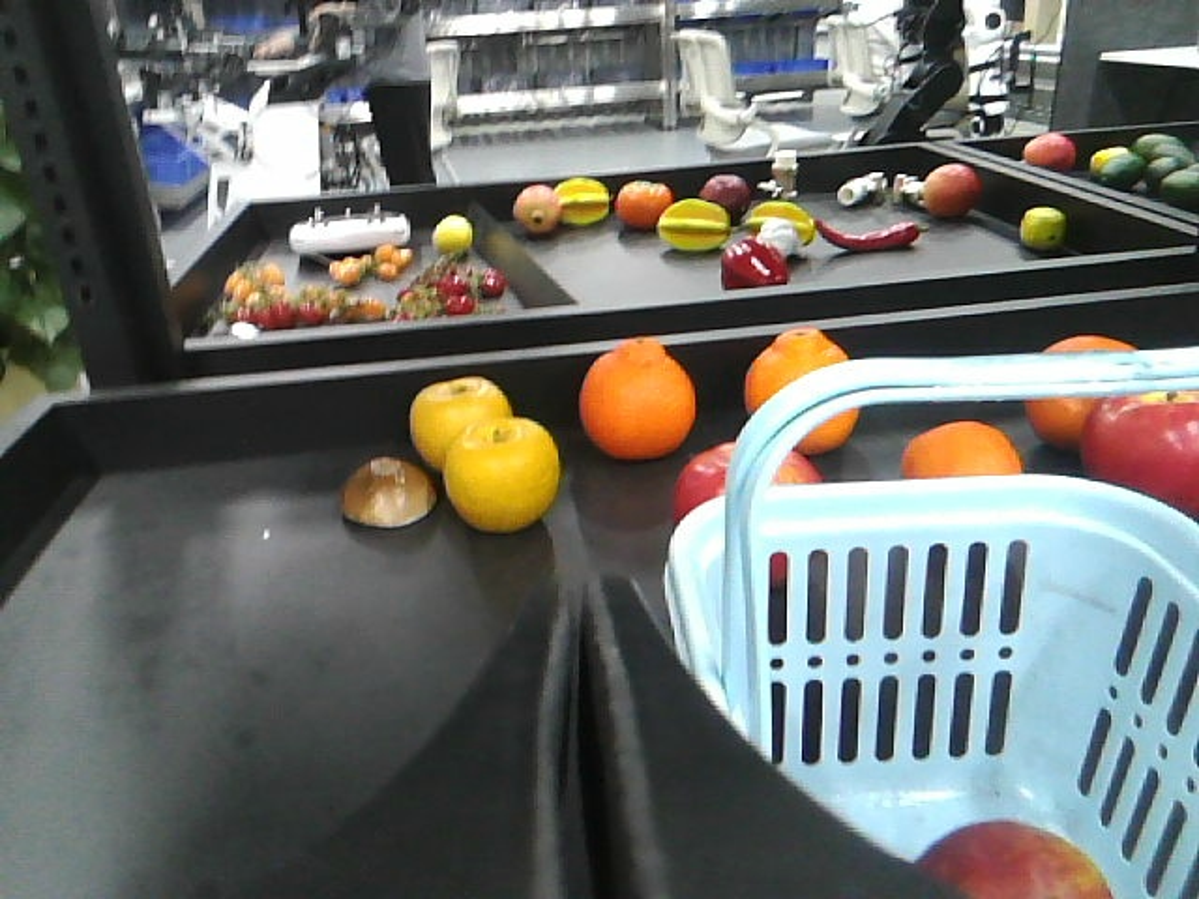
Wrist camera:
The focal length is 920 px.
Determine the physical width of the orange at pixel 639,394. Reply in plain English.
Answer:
The orange at pixel 639,394 has a width of 9.4 cm.
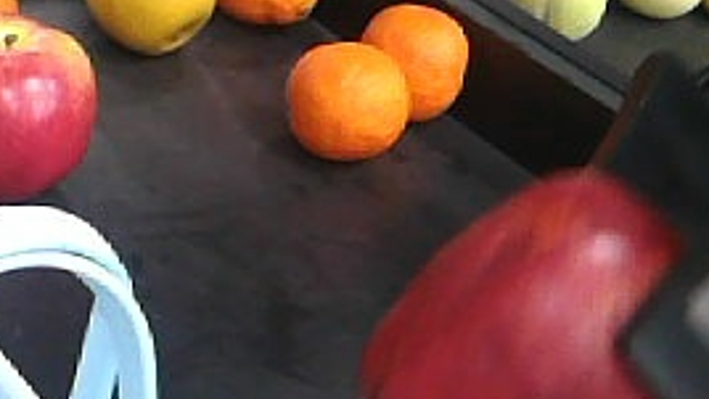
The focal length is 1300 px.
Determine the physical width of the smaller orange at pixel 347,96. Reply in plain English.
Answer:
The smaller orange at pixel 347,96 has a width of 7.2 cm.
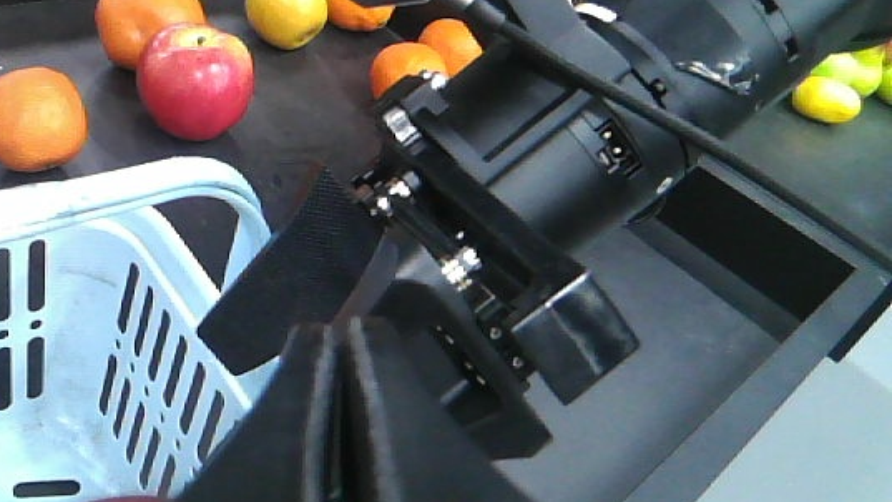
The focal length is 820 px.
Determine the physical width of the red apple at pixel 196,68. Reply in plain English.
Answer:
The red apple at pixel 196,68 has a width of 9.0 cm.
